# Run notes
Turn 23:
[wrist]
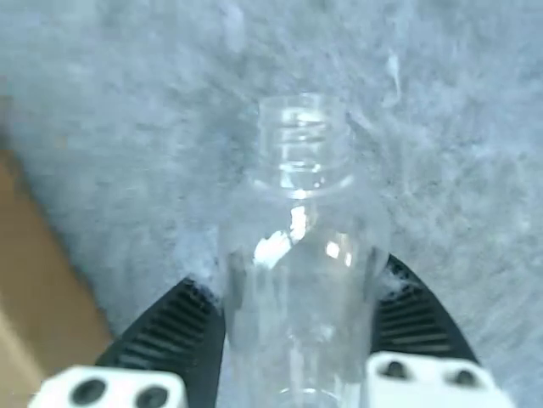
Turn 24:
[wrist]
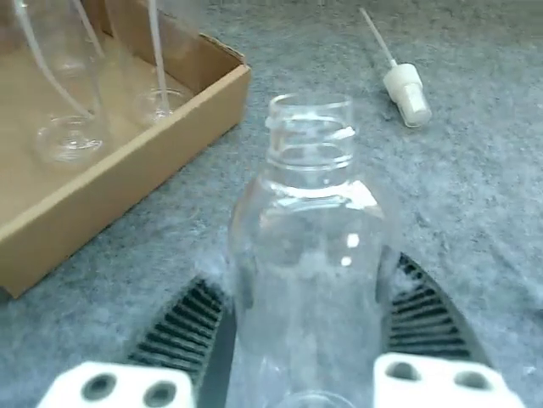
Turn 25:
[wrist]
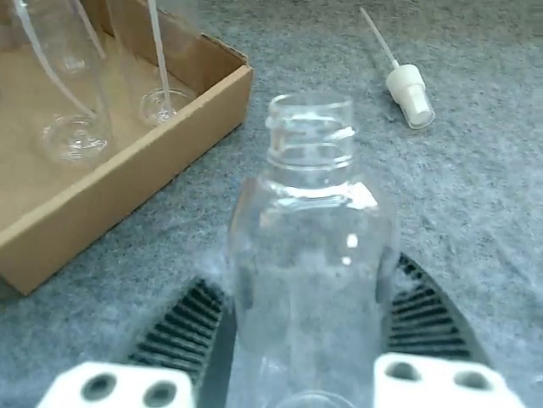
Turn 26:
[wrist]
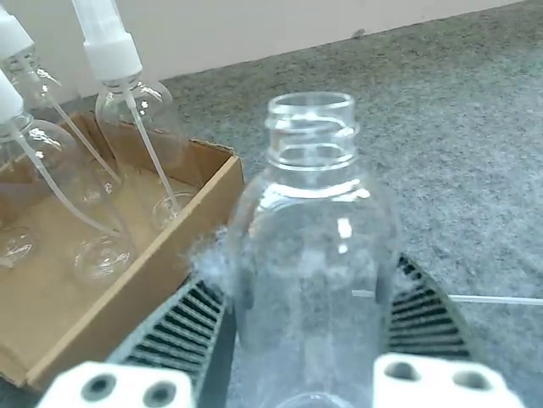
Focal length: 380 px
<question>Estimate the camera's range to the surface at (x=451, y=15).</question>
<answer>Around 17.3 in</answer>
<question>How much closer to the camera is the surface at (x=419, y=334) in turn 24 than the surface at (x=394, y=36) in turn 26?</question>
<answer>12.7 in</answer>
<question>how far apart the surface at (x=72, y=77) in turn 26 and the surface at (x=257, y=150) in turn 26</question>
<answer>Around 8.7 in</answer>
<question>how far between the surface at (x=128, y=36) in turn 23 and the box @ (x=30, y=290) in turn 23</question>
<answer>Around 3.5 in</answer>
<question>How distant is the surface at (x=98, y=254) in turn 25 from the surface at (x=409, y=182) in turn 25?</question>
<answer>Around 6.9 in</answer>
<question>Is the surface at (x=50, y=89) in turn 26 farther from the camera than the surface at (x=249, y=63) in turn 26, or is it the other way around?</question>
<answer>The surface at (x=249, y=63) in turn 26</answer>
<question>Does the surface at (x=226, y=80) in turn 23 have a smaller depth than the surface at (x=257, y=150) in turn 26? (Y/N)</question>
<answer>Y</answer>
